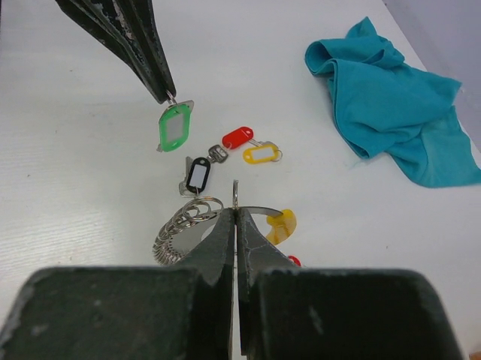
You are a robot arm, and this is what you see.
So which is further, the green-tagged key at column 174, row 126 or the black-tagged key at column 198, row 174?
the black-tagged key
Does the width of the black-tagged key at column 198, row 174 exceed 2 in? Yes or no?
no
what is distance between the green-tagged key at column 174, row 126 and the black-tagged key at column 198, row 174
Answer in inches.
6.3 in
